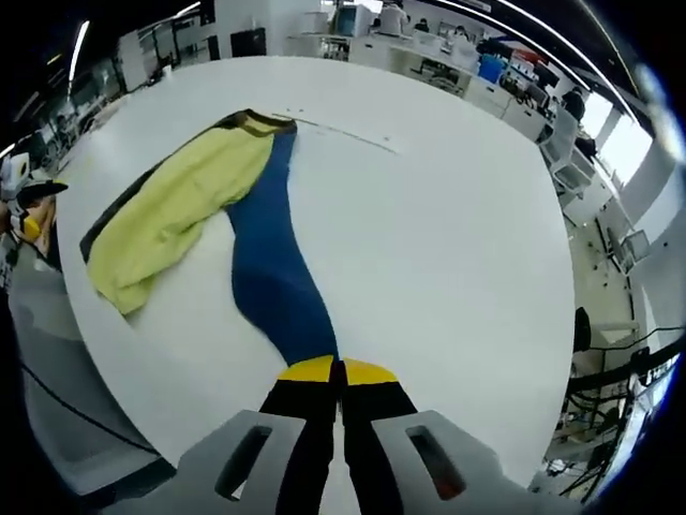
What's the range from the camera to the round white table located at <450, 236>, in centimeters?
The depth is 28.1 centimeters.
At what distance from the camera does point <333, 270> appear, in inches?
Roughly 9.7 inches from the viewpoint.
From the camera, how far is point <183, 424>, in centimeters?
The depth is 14.8 centimeters.
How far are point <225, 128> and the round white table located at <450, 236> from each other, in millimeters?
Best guess: 457 millimeters.
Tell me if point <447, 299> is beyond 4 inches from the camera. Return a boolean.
true
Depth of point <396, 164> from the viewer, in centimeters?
That's 34.5 centimeters.
